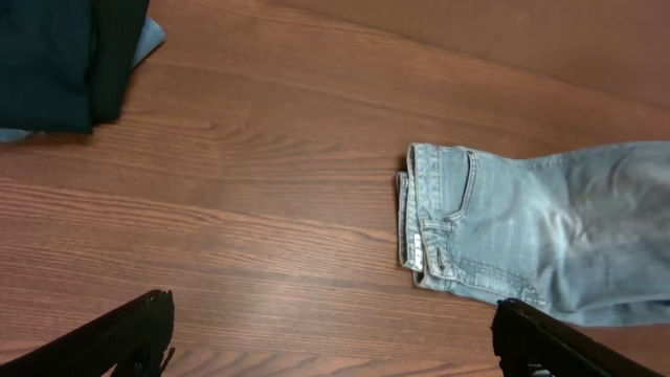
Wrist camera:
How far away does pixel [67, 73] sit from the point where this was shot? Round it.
36 cm
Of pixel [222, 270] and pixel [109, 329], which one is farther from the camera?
pixel [222, 270]
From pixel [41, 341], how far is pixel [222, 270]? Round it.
18 cm
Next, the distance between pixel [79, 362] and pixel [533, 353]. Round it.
9 cm
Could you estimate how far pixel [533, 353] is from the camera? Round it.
8 cm
